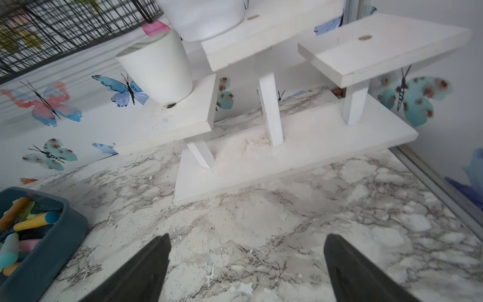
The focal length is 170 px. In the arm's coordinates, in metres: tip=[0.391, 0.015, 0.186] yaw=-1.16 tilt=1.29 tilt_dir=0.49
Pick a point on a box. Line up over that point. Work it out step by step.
Box: pixel (51, 248)
Spot straight below the gripper: (279, 300)
Offset right in the image ≈ -0.390 m
Offset up in the image ≈ 0.071 m
Image right, in the arm's axes = (cos(yaw), sin(yaw)) = (cos(-1.16), sin(-1.16)) = (0.399, -0.917)
Image up, in the arm's axes = (-sin(yaw), cos(yaw)) = (0.917, 0.399)
Move = offset right × image right + offset up × image up = -0.390 × (0.399, -0.917) + 0.071 × (0.917, 0.399) = (-0.091, 0.386) m
Target = tip + move = (0.391, 0.015) + (-0.091, 0.386) = (0.300, 0.401) m
Distance to move = √((-0.091)² + 0.386²) = 0.397 m
Already lined up (within 0.02 m)? 0.397 ≥ 0.02, so no
